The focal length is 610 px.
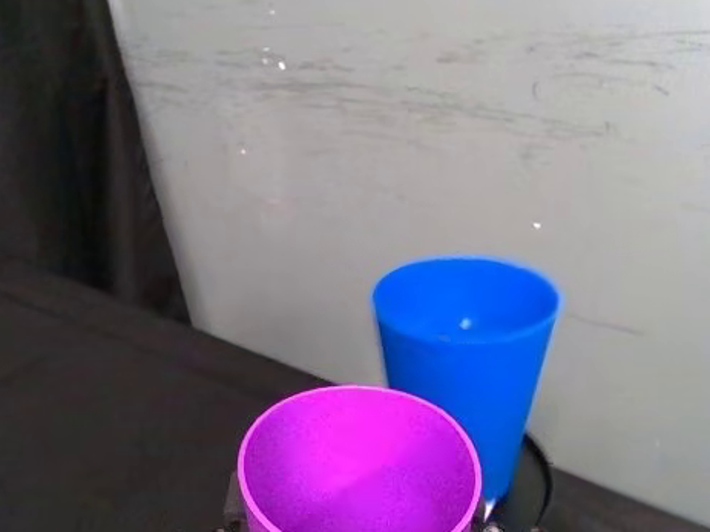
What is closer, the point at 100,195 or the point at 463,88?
the point at 463,88

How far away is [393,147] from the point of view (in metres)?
0.68

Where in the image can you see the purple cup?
(359, 500)

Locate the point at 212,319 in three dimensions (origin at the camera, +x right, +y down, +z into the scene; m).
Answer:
(-0.247, 0.093, 1.027)

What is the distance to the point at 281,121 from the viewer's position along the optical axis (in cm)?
76.1

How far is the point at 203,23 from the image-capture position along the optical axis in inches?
30.52

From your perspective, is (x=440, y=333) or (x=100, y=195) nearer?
(x=440, y=333)

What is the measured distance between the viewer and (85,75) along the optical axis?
0.82 m

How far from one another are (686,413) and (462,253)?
265mm

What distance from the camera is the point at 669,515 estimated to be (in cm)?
34.0

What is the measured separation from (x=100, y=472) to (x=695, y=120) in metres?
0.52

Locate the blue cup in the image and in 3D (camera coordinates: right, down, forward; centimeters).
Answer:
(465, 354), at (3.3, 2.7, 18.5)

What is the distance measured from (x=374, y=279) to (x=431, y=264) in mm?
531

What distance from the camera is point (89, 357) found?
50.2 centimetres

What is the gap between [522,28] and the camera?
1.804ft

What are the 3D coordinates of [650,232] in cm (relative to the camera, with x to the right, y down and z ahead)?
(25.9, -2.9, 55.1)

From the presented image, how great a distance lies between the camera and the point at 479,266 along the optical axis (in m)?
0.24

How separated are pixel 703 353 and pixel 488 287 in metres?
0.42

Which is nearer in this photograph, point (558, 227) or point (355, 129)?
point (558, 227)
